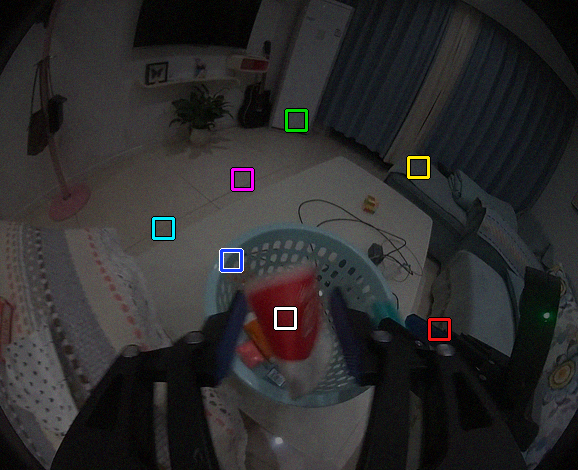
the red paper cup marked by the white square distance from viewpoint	4.0 inches
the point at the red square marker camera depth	6.4 inches
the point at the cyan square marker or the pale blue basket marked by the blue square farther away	the point at the cyan square marker
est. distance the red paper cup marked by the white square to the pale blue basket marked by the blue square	8.1 inches
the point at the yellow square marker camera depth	58.9 inches
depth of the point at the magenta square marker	60.1 inches
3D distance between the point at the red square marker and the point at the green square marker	98.3 inches
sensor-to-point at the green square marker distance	87.4 inches
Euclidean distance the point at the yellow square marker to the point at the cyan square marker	72.4 inches
